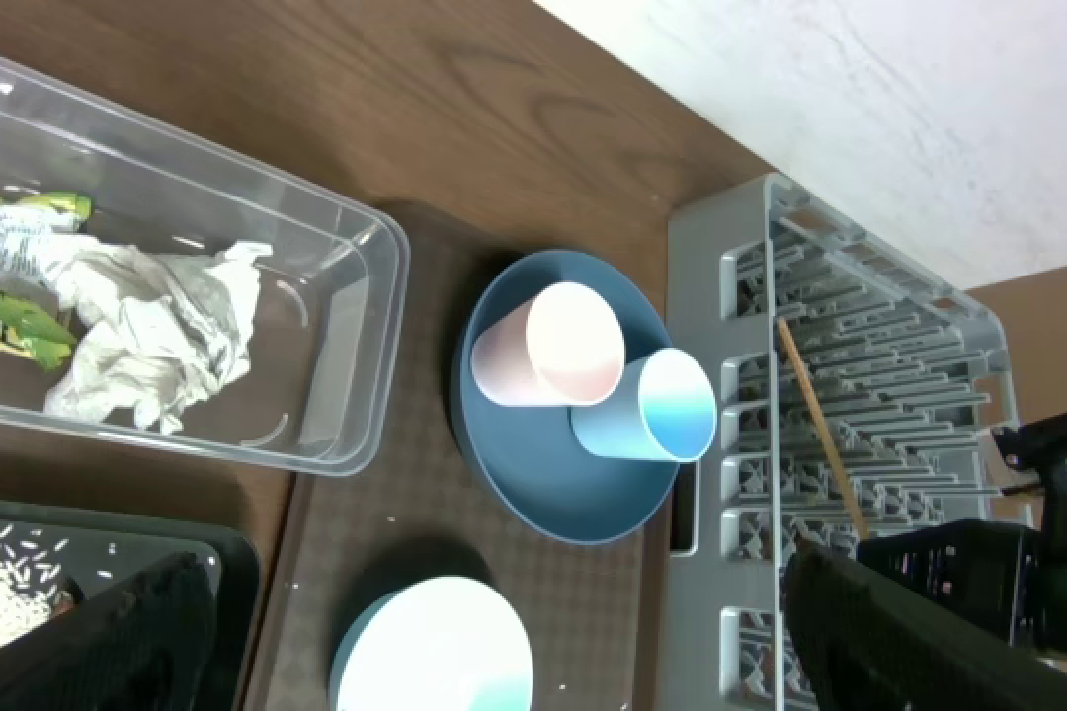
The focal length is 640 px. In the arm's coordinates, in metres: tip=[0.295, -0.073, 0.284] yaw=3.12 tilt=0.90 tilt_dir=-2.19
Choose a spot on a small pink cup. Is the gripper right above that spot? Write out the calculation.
Small pink cup: at (550, 354)
Going straight down, the gripper lands at: (162, 534)
Error right in the image ~ 0.185 m
Error up in the image ~ 0.105 m
Image right, in the arm's axes = (cos(yaw), sin(yaw)) = (cos(3.12), sin(3.12)) = (-1.000, 0.022)
Image up, in the arm's axes = (-sin(yaw), cos(yaw)) = (-0.022, -1.000)
Move = error right * image right + error up * image up = 0.185 * (-1.000, 0.022) + 0.105 * (-0.022, -1.000) = (-0.187, -0.101) m
Target = tip + move = (0.295, -0.073) + (-0.187, -0.101) = (0.108, -0.174) m
Length of the move = sqrt((-0.187)**2 + (-0.101)**2) = 0.213 m
Lined up (within 0.02 m)? 0.213 >= 0.02, so no
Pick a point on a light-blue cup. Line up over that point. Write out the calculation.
Light-blue cup: at (623, 431)
Going straight down, the gripper lands at: (162, 534)
Error right in the image ~ 0.261 m
Error up in the image ~ 0.067 m
Image right, in the arm's axes = (cos(yaw), sin(yaw)) = (cos(3.12), sin(3.12)) = (-1.000, 0.022)
Image up, in the arm's axes = (-sin(yaw), cos(yaw)) = (-0.022, -1.000)
Move = error right * image right + error up * image up = 0.261 * (-1.000, 0.022) + 0.067 * (-0.022, -1.000) = (-0.262, -0.061) m
Target = tip + move = (0.295, -0.073) + (-0.262, -0.061) = (0.033, -0.134) m
Length of the move = sqrt((-0.262)**2 + (-0.061)**2) = 0.269 m
Lined up to begin with (within 0.02 m)? 0.269 >= 0.02, so no
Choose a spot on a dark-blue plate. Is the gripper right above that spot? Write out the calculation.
Dark-blue plate: at (583, 496)
Going straight down, the gripper lands at: (162, 534)
Error right in the image ~ 0.274 m
Error up in the image ~ 0.025 m
Image right, in the arm's axes = (cos(yaw), sin(yaw)) = (cos(3.12), sin(3.12)) = (-1.000, 0.022)
Image up, in the arm's axes = (-sin(yaw), cos(yaw)) = (-0.022, -1.000)
Move = error right * image right + error up * image up = 0.274 * (-1.000, 0.022) + 0.025 * (-0.022, -1.000) = (-0.275, -0.019) m
Target = tip + move = (0.295, -0.073) + (-0.275, -0.019) = (0.020, -0.092) m
Length of the move = sqrt((-0.275)**2 + (-0.019)**2) = 0.276 m
Lined up (within 0.02 m)? 0.276 >= 0.02, so no
